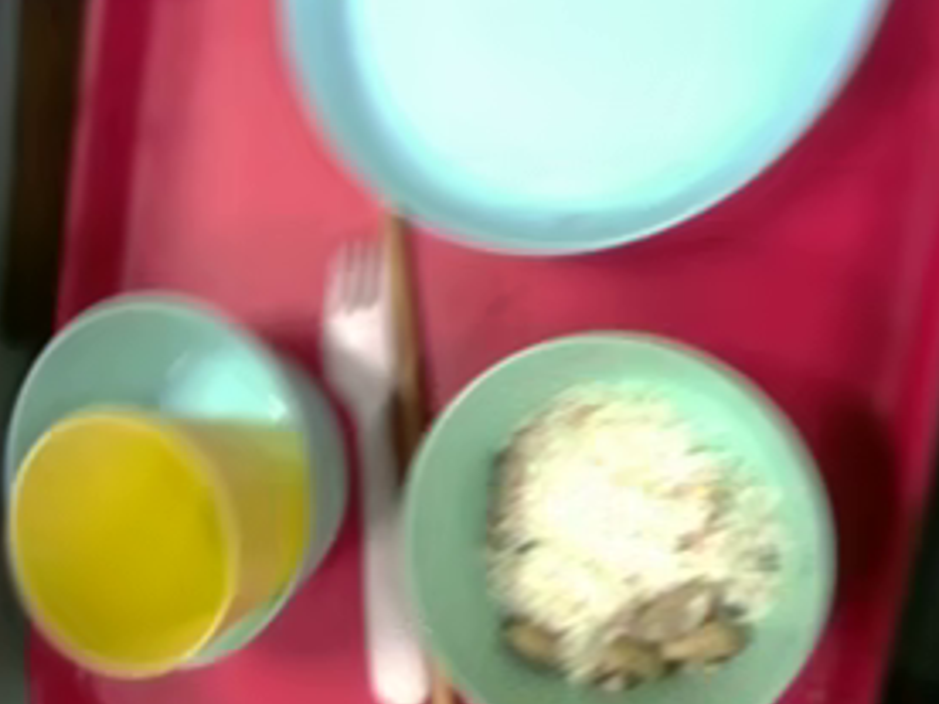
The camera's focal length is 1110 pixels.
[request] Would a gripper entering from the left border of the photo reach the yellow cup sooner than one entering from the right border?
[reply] Yes
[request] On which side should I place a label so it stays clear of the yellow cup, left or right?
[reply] Right
